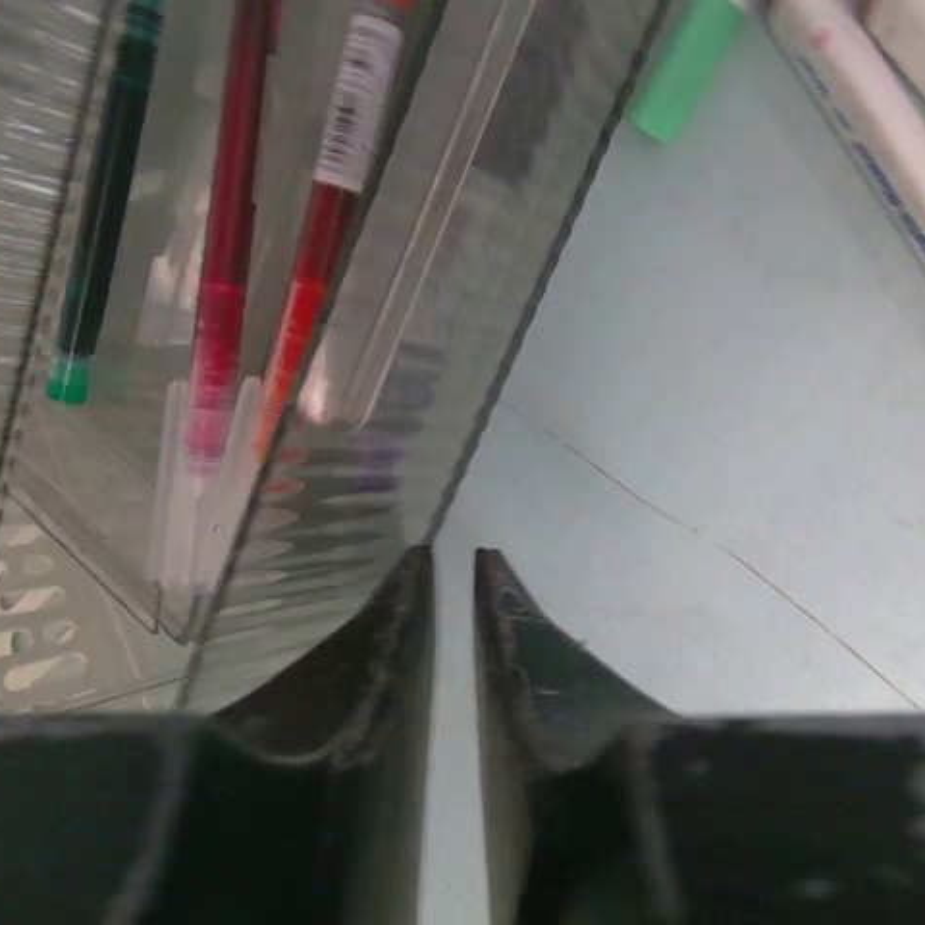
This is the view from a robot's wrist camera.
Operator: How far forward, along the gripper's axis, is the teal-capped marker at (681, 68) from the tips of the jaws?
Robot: Approx. 99 millimeters.
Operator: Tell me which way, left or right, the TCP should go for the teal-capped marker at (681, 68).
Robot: Right.
